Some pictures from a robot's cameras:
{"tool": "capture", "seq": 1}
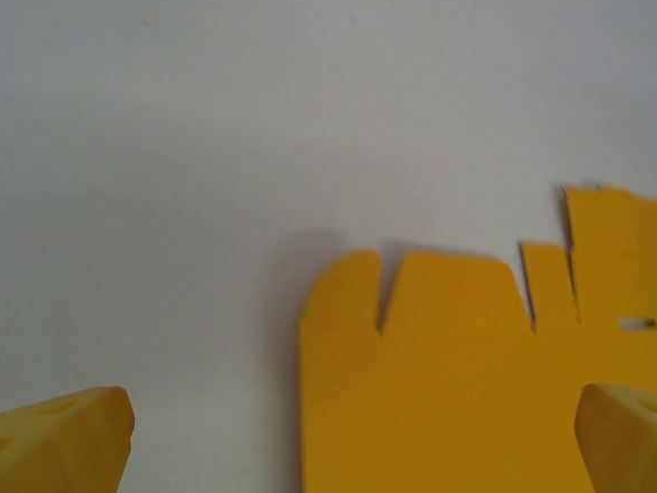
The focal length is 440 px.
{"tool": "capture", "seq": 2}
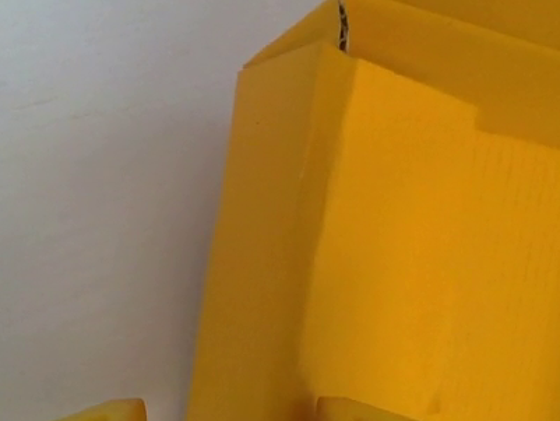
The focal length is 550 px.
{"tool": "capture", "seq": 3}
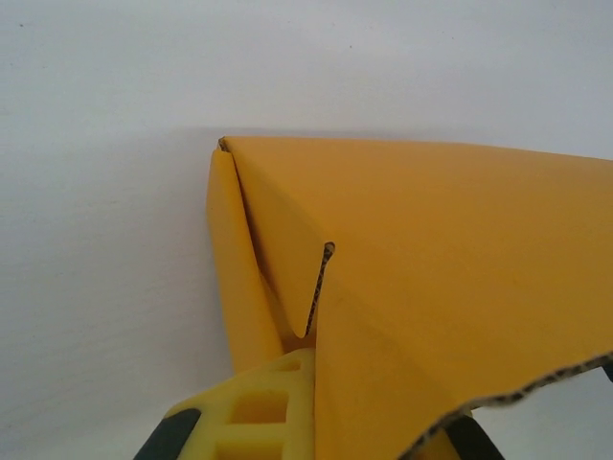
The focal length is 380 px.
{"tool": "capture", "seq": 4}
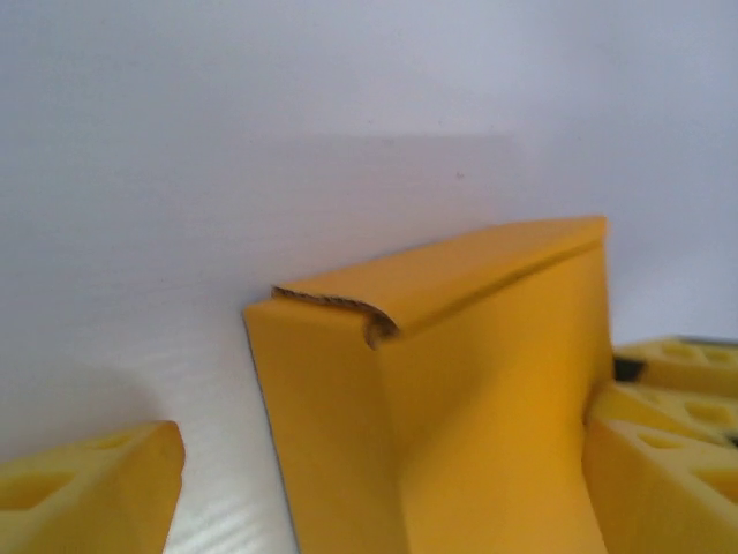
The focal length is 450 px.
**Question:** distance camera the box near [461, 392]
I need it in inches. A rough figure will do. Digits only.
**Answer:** 4

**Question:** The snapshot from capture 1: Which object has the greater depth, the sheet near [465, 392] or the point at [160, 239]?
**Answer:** sheet near [465, 392]

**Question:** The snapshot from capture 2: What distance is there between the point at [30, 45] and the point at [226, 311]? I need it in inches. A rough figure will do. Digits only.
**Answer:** 3

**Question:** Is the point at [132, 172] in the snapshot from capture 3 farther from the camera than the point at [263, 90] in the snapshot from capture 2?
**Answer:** yes

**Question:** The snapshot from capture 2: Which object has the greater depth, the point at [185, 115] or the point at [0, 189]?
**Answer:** point at [185, 115]

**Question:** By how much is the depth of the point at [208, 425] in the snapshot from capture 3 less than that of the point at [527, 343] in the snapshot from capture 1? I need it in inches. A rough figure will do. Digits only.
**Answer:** 7

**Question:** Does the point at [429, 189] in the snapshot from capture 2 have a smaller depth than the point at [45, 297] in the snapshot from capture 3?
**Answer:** yes

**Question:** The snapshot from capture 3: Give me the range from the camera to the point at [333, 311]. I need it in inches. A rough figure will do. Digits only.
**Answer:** 3

